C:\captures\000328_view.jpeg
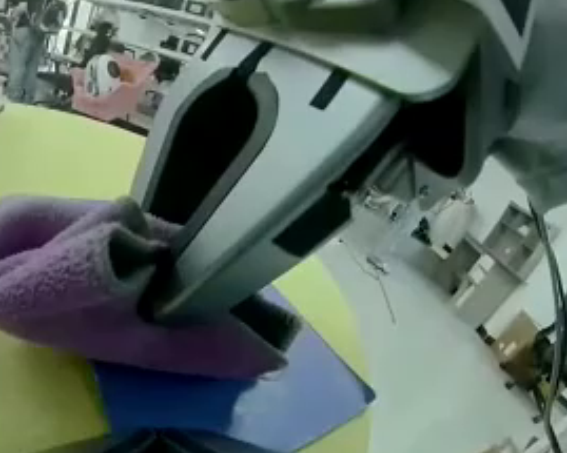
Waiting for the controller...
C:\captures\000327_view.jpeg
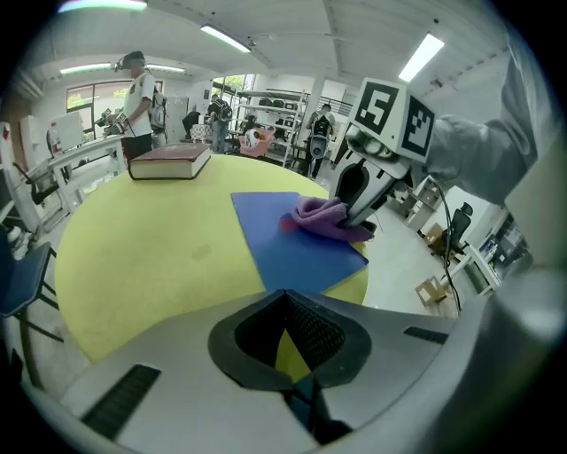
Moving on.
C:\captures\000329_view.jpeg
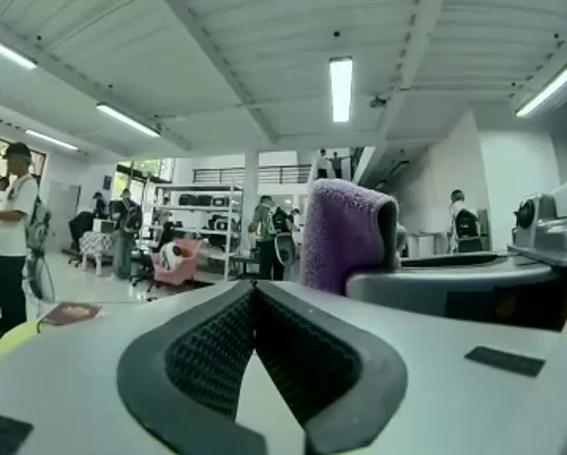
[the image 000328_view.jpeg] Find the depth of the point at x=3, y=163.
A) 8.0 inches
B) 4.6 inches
A
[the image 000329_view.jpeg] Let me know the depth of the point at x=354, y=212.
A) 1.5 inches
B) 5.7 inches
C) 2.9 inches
B
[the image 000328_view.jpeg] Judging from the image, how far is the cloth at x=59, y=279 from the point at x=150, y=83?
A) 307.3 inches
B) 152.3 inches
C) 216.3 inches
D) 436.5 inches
B
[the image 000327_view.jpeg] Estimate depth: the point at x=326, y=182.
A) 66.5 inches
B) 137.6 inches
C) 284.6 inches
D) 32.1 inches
B
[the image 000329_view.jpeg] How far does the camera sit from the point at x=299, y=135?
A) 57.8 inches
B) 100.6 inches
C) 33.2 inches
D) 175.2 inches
D
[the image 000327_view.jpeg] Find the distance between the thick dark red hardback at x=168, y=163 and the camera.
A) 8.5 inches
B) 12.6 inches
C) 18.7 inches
A
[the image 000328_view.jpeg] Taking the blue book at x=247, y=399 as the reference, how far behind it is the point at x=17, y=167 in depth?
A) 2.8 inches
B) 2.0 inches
A
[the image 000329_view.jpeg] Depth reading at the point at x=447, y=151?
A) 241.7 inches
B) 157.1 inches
B
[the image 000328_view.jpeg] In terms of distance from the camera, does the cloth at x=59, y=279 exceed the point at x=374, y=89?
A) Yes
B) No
B
